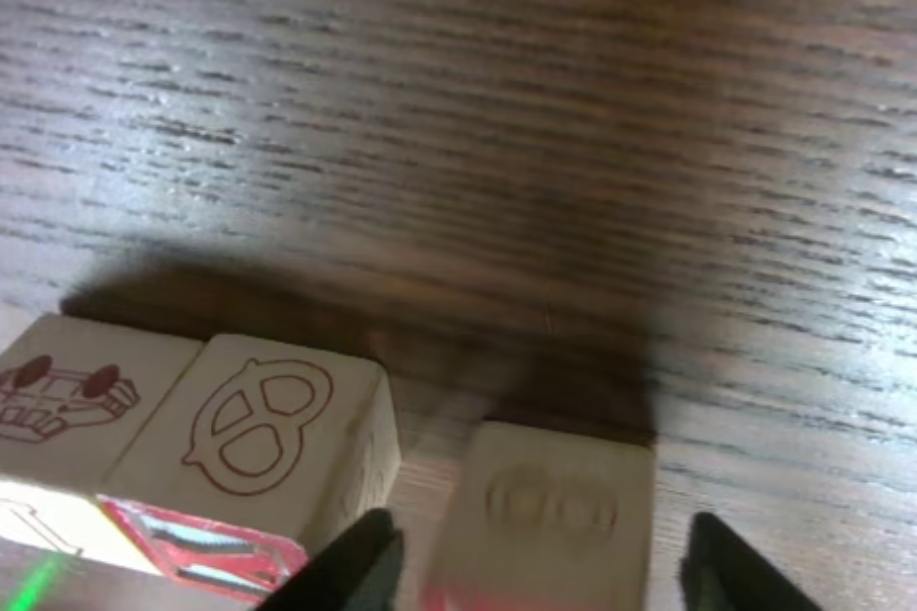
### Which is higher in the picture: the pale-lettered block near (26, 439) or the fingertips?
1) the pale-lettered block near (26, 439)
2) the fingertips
1)

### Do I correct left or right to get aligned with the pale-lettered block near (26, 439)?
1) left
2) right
1)

